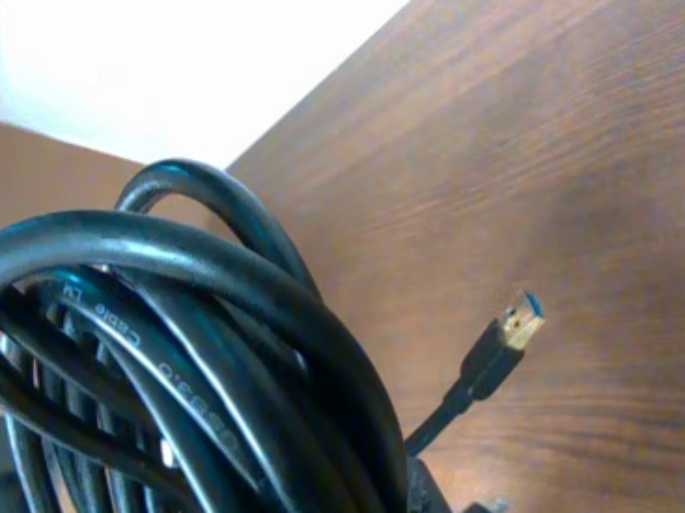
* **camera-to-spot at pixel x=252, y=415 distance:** 81 mm
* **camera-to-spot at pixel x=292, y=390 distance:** 86 mm
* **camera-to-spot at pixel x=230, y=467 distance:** 84 mm
